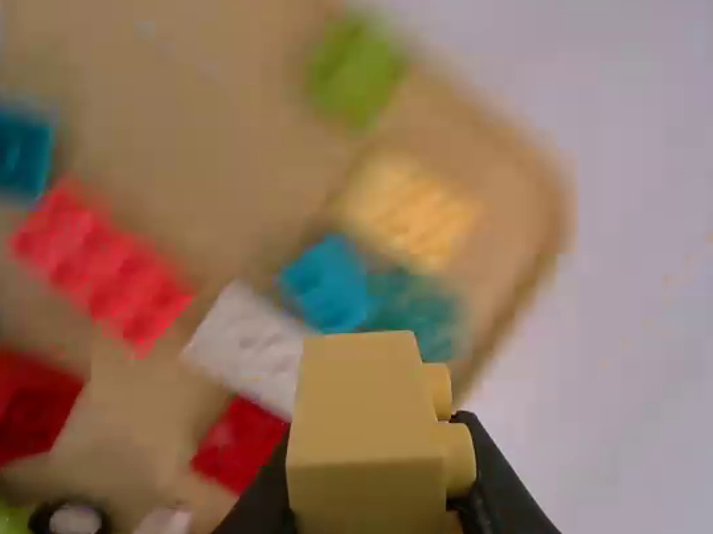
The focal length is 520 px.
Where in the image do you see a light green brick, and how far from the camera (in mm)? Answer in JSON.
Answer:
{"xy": [355, 69], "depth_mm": 188}

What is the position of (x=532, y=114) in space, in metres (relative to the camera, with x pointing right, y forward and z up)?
(0.074, 0.212, 0.064)

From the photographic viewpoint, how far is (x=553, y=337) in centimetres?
22.2

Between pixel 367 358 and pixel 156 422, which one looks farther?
pixel 156 422

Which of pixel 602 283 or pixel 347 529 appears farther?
pixel 602 283

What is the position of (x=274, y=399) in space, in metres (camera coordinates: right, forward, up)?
(-0.030, 0.194, -0.049)

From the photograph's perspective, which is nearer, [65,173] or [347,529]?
[347,529]

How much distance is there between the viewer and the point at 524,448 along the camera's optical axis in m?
0.23

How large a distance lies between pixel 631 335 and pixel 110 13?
249 mm

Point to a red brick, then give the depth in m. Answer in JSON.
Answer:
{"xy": [99, 267], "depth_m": 0.185}

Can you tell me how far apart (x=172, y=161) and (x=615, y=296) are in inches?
7.62

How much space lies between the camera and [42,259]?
185 millimetres

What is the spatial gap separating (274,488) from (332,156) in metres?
0.15

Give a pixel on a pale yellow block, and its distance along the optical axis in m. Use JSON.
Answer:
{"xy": [369, 446], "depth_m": 0.064}

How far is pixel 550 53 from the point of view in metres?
0.21

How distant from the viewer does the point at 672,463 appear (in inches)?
9.21

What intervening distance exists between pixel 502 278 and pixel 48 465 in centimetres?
19.3

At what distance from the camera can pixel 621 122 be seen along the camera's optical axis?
0.710 feet

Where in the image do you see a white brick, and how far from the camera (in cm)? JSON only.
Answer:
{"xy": [249, 348], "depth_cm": 19.1}

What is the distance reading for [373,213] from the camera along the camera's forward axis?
20.2 cm

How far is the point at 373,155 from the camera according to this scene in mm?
205
